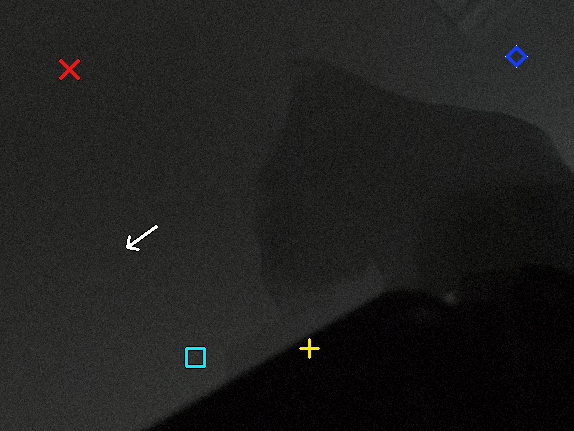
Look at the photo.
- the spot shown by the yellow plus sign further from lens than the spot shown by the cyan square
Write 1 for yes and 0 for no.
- 0
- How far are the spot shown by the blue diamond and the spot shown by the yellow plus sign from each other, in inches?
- around 21.5 in
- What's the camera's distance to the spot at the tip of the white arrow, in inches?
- around 22.9 in
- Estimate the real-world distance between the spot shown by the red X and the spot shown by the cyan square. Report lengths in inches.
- around 7.9 in
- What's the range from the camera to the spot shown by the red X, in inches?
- around 22.5 in
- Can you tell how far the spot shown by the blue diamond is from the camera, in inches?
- around 24.4 in
